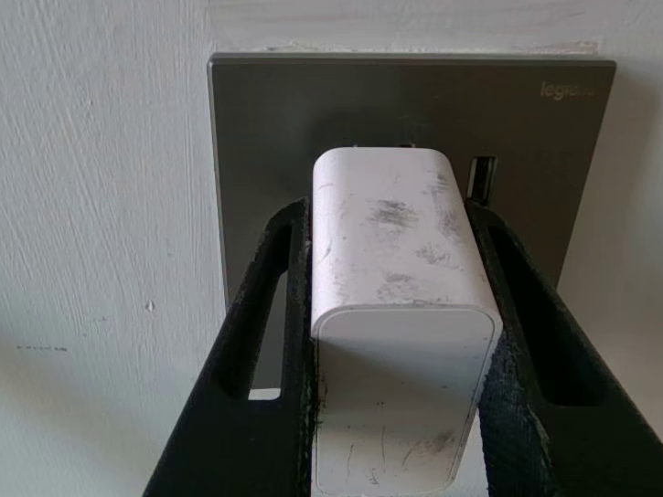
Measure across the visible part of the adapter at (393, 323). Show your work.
True span ≈ 2.9 cm
Edge pixels: (311, 323), (502, 323)
Span in pixels = 502 - 311 = 191 px
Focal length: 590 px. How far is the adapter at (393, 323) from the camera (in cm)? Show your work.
Depth = focal length * true span / span in pixels = 590 * 2.9 / 191 = 9.0 cm
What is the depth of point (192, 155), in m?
0.134
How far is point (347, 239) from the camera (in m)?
0.097
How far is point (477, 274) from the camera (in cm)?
9.3
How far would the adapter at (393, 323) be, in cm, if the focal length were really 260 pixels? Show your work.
Depth = focal length * true span / span in pixels = 260 * 2.9 / 191 = 3.9 cm
